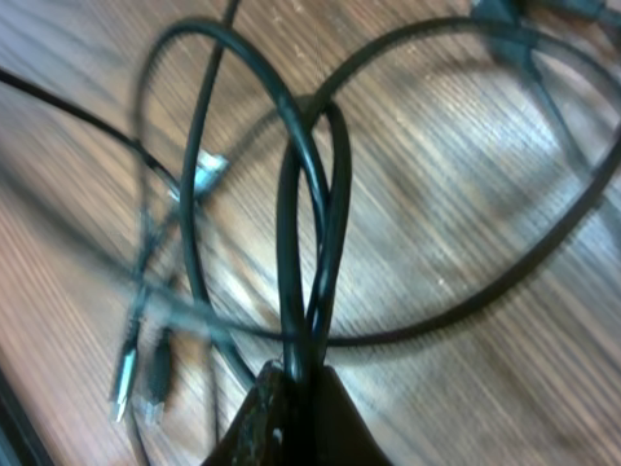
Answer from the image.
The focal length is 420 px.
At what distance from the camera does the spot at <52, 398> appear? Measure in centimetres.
Depth: 25.8 cm.
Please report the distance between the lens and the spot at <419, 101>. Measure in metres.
I'd say 0.162 m.
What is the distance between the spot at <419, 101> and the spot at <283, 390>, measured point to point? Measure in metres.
My estimate is 0.125 m.
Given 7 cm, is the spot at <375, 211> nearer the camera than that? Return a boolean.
False
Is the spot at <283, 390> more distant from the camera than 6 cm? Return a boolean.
True
